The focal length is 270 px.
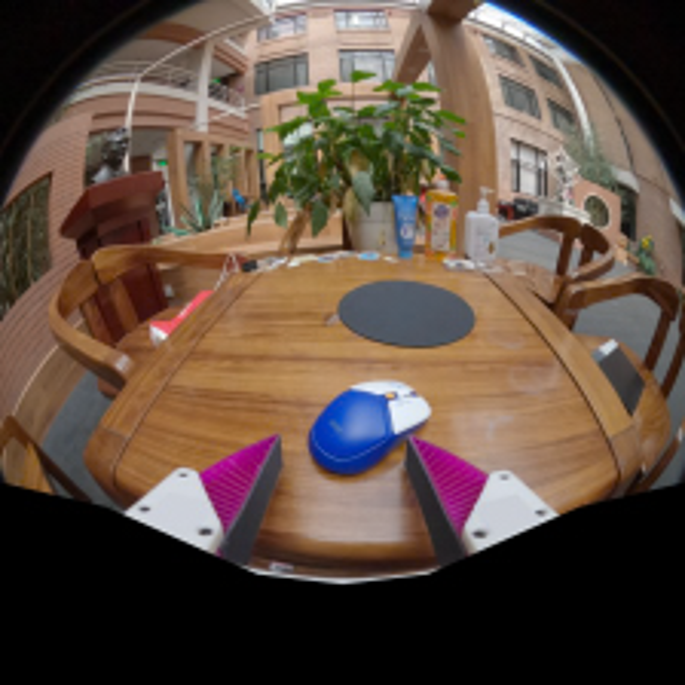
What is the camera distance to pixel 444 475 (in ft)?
0.36

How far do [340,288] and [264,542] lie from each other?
41.3 cm

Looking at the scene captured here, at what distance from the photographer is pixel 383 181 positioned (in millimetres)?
907

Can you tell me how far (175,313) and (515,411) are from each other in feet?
3.44

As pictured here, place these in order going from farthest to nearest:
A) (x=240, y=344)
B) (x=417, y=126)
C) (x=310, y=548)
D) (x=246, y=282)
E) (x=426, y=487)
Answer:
(x=417, y=126), (x=246, y=282), (x=240, y=344), (x=310, y=548), (x=426, y=487)

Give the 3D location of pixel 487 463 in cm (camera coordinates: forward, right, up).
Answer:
(18.0, 11.9, -10.0)

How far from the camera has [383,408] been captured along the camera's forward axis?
0.20 metres

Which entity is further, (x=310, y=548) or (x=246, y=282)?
(x=246, y=282)

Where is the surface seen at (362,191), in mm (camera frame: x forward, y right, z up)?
(777, 64, 493)

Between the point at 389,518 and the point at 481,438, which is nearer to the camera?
the point at 389,518

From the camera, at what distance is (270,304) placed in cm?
44.1

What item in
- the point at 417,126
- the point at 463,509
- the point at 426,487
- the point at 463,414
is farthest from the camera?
the point at 417,126

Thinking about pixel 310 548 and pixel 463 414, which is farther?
pixel 463 414

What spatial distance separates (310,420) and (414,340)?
0.17m

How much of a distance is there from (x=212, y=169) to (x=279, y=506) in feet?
21.11

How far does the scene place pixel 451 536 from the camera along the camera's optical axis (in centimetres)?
6.9

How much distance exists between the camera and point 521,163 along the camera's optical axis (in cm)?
423.0

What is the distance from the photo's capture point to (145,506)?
0.06 m

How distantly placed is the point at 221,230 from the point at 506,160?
6.41 m

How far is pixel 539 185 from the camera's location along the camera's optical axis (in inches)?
172.17

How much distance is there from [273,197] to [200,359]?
100.6cm

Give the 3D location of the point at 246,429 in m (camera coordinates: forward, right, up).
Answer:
(0.226, -0.089, -0.081)

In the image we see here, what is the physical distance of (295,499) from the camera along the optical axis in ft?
0.56
